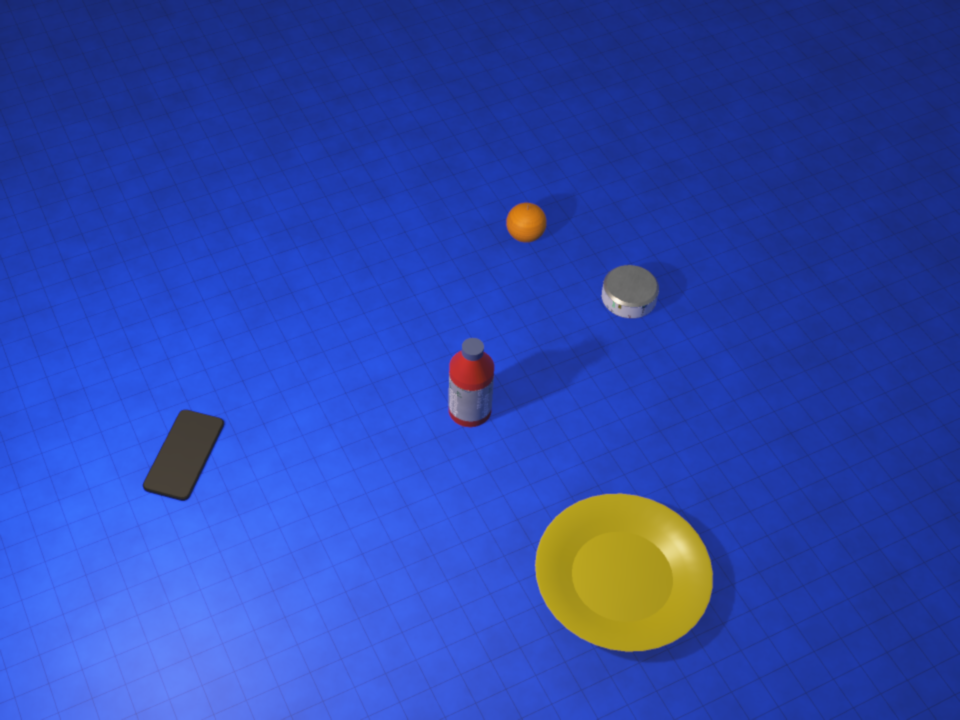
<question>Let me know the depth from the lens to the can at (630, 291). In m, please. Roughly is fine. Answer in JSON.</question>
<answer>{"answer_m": 2.0}</answer>
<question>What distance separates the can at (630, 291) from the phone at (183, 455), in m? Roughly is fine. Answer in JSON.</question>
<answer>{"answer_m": 0.7}</answer>
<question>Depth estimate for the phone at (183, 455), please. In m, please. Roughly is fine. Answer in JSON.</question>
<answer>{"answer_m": 1.9}</answer>
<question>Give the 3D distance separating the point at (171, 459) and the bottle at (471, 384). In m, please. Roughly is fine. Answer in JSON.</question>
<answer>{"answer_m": 0.4}</answer>
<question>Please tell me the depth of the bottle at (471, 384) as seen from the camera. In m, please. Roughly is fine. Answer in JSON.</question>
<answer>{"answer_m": 1.8}</answer>
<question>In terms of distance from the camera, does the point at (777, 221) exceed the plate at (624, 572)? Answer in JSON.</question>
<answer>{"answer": true}</answer>
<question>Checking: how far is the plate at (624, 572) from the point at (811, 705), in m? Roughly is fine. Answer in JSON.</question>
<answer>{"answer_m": 0.3}</answer>
